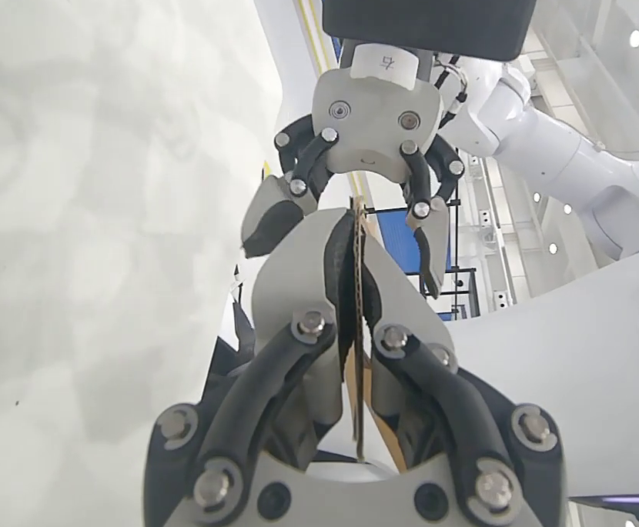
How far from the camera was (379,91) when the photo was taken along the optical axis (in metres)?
0.193

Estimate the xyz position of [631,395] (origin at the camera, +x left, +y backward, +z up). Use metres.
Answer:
(-0.288, -0.309, -0.124)

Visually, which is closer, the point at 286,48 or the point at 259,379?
the point at 259,379

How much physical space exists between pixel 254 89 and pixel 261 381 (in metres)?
0.544

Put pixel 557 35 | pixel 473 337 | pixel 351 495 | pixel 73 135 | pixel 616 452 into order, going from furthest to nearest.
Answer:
pixel 557 35 → pixel 473 337 → pixel 616 452 → pixel 73 135 → pixel 351 495

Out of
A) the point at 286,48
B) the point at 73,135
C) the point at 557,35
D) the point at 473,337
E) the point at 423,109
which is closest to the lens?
the point at 423,109

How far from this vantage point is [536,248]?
492.2 cm

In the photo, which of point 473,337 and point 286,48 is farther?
point 286,48

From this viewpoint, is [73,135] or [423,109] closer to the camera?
[423,109]

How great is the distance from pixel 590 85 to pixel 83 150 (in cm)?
617.6

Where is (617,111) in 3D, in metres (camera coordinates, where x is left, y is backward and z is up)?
(-3.816, -4.137, 1.938)

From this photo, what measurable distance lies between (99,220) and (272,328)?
23.0cm

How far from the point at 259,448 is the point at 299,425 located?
0.020m

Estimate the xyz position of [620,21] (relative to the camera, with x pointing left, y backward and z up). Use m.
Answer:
(-3.725, -3.861, 3.009)

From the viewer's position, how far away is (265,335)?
3.93 inches

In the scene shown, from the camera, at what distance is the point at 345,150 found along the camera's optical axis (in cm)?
19.4

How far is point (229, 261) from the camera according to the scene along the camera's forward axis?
451 mm

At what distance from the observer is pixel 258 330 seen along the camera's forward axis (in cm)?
10.1

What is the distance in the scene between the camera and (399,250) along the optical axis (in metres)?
4.238

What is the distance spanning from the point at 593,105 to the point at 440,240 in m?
5.910

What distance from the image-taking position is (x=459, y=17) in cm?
10.3

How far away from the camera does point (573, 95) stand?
15.016 ft

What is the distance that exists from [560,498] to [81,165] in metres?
0.305
